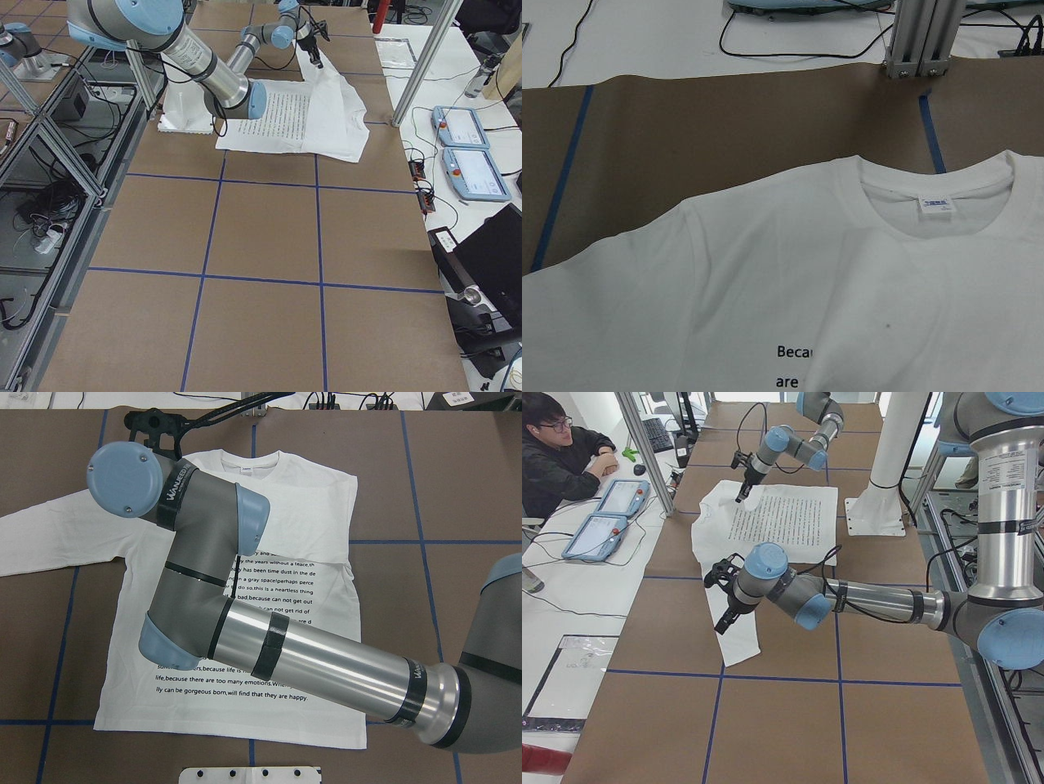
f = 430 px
<question>Find the depth of the spot at x=546, y=59.
A. 268 inches B. 60 inches C. 127 inches D. 29 inches</question>
<answer>D. 29 inches</answer>
<question>Find the depth of the neck label @ x=936, y=205.
A. 10 inches B. 26 inches C. 6 inches D. 16 inches</question>
<answer>D. 16 inches</answer>
<question>Find the depth of the spot at x=536, y=381.
A. 14 inches B. 22 inches</question>
<answer>A. 14 inches</answer>
<question>Find the depth of the spot at x=810, y=130.
A. 2 inches B. 4 inches C. 19 inches D. 9 inches</question>
<answer>C. 19 inches</answer>
